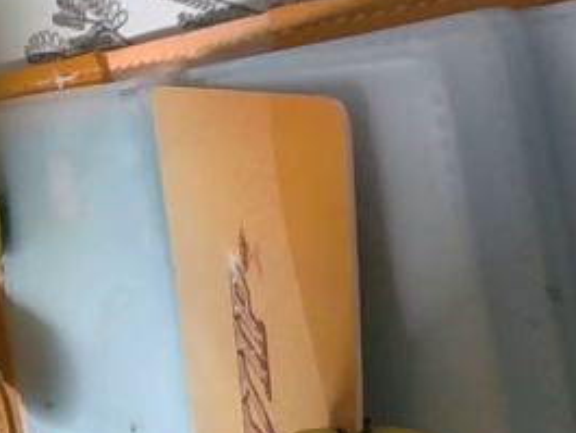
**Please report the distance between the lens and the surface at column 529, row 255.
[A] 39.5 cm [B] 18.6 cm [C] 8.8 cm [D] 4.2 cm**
C

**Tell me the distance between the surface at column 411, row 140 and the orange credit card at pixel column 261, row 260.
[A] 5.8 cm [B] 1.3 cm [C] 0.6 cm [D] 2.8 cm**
D

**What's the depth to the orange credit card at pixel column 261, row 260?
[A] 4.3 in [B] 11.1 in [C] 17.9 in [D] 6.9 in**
A

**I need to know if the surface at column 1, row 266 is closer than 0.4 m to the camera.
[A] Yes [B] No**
A

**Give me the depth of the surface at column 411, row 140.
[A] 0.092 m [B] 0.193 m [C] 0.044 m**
A

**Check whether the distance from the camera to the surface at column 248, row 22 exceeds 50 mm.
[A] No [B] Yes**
B

